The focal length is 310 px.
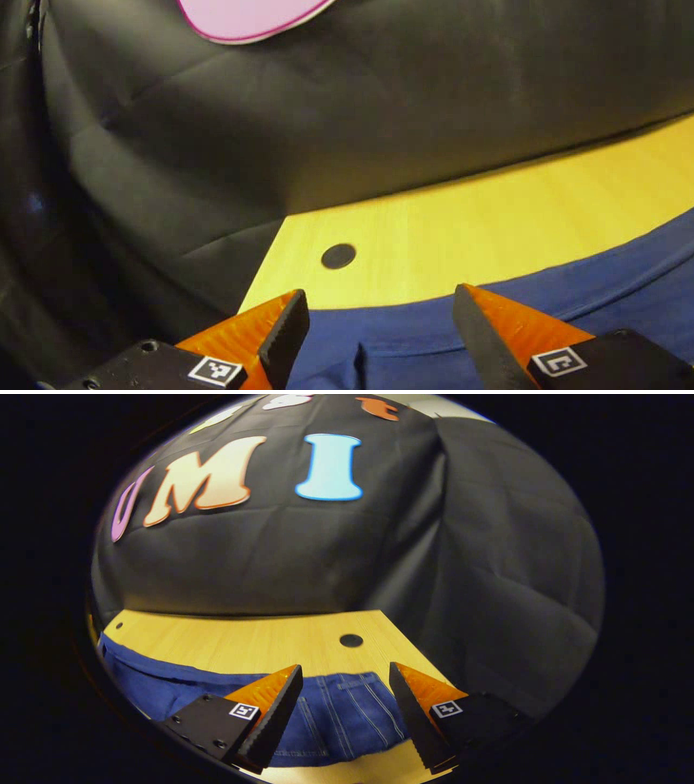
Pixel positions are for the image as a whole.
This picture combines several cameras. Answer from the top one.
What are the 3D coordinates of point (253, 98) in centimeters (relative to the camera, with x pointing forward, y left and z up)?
(41.2, 14.0, 15.7)

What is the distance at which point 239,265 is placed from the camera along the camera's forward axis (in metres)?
0.67

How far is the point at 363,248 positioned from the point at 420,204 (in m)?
0.12

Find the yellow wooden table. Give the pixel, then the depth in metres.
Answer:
(531,217), 0.356 metres

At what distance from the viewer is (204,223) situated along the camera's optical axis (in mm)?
602

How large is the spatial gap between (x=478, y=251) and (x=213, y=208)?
48.9cm

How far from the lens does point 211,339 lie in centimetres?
9.7

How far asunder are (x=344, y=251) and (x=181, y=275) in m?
0.52

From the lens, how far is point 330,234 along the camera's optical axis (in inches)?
19.96

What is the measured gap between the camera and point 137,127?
461 millimetres

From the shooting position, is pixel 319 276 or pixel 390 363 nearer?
pixel 390 363

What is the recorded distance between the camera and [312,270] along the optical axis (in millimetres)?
440

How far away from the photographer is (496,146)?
1.362 ft

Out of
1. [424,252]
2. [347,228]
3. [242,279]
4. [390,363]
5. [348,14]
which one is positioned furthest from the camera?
[242,279]

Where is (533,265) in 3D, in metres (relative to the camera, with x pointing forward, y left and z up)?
(0.291, -0.207, -0.098)

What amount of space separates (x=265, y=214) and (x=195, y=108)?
0.880 ft

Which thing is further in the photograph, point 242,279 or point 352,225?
point 242,279

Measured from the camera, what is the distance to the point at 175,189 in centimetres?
54.8
